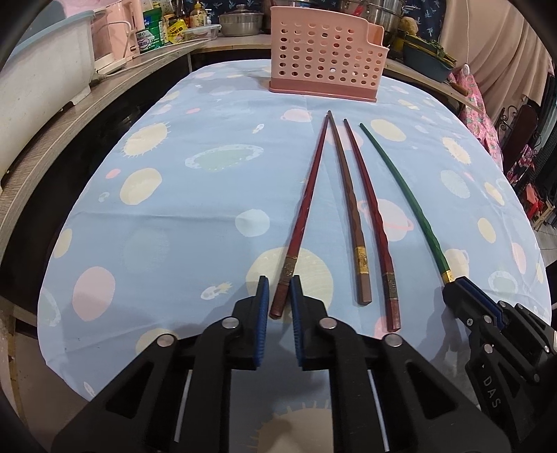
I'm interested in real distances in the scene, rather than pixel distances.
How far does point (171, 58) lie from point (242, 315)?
519mm

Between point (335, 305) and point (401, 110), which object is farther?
point (401, 110)

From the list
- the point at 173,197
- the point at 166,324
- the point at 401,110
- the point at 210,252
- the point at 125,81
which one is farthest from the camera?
the point at 401,110

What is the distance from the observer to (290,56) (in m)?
0.240

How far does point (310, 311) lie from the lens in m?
0.090

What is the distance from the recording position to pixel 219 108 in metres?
0.250

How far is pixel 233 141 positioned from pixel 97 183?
0.547 ft

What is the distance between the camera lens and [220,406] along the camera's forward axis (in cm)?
4.0

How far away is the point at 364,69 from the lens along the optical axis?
250 millimetres

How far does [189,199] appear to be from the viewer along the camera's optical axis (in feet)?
0.531

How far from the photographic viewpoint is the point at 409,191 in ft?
0.577

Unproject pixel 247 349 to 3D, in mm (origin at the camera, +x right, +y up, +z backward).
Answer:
(-12, -44, -67)

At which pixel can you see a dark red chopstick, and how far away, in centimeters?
(306,209), 15.9 centimeters

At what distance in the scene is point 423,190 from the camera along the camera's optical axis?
18.2 centimetres

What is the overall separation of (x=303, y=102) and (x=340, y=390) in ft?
1.018

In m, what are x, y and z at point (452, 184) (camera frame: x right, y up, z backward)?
(0.208, 0.050, -0.192)

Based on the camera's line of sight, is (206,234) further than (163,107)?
No

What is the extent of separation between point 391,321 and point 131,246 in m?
0.191
